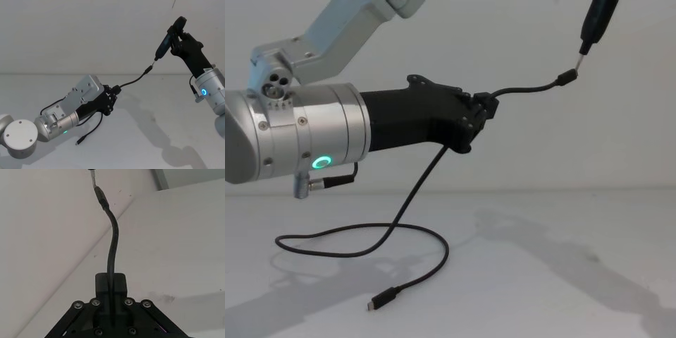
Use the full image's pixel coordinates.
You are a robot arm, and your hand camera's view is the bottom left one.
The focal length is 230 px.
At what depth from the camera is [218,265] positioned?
0.452 metres

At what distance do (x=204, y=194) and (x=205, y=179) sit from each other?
0.521 feet

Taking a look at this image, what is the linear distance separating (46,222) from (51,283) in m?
0.143

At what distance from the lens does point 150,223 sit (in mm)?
714

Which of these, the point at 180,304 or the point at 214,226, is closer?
the point at 180,304

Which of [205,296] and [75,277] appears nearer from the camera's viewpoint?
[205,296]

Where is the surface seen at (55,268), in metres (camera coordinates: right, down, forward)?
(-0.138, 0.037, 0.553)

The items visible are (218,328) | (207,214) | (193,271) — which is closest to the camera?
(218,328)

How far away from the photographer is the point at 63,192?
59.0 cm

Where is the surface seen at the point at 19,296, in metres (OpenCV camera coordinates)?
(-0.193, 0.088, 0.464)

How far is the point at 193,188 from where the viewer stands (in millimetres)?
832

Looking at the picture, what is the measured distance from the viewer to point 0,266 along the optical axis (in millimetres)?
436

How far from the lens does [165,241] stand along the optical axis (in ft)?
1.965

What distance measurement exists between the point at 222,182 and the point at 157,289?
0.529 m

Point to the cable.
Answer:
[114,240]

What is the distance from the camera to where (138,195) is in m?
0.939

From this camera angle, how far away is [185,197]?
2.610ft

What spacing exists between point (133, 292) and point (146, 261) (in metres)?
0.109
